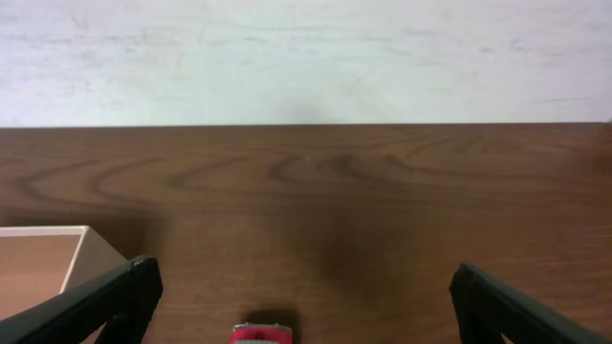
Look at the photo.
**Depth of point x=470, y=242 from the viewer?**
376 mm

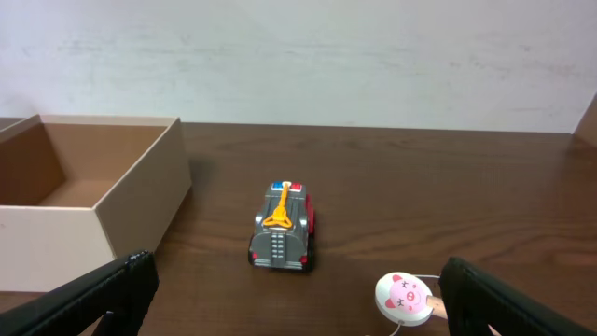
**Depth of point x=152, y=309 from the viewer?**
265 mm

